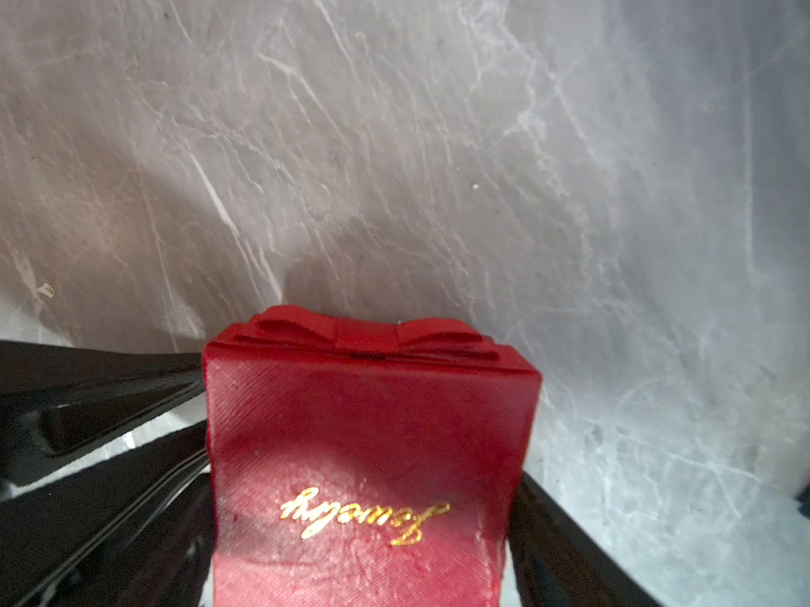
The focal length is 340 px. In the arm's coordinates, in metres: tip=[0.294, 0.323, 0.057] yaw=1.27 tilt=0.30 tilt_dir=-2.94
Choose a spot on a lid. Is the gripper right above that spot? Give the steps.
Lid: pixel (371, 446)
Where the gripper would land: (363, 490)
Error right in the picture: about 0.003 m
Error up in the picture: about 0.015 m
Picture right, in the arm's axes = (cos(yaw), sin(yaw)) = (cos(1.27), sin(1.27)) = (0.296, 0.955)
Picture up, in the arm's axes = (-sin(yaw), cos(yaw)) = (-0.955, 0.296)
Move = error right * picture right + error up * picture up = 0.003 * (0.296, 0.955) + 0.015 * (-0.955, 0.296) = (-0.013, 0.007) m
Target = tip + move = (0.294, 0.323) + (-0.013, 0.007) = (0.281, 0.330) m
Distance to move = sqrt((-0.013)^2 + 0.007^2) = 0.015 m
Lined up (within 0.02 m)? 0.015 < 0.02, so yes
